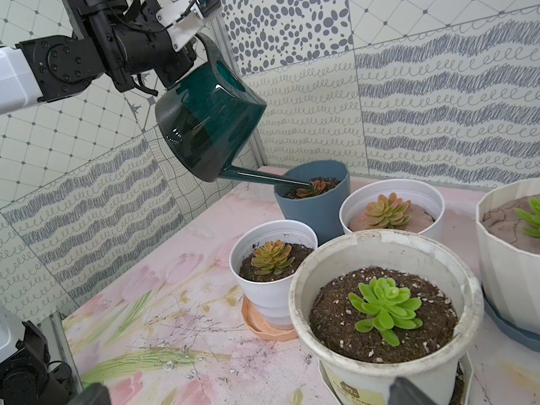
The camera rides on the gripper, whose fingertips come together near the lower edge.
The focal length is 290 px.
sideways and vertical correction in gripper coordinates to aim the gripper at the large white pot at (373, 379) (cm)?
right by 10.1 / down by 11.6

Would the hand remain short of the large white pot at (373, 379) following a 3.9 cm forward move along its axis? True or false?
true

